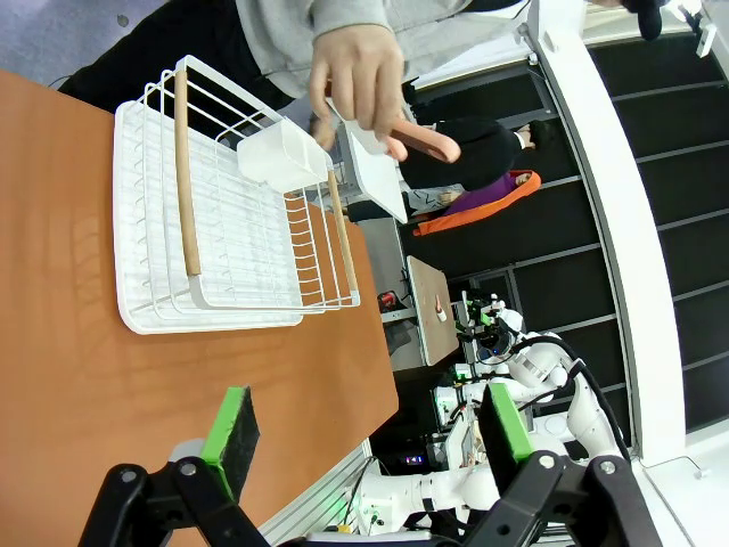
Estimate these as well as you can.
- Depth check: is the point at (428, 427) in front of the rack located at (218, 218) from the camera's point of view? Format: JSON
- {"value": false}
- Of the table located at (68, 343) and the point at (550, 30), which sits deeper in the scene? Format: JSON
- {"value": "point at (550, 30)"}
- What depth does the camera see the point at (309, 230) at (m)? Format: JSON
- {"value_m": 0.92}
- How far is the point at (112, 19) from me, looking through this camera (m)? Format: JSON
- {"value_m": 1.37}
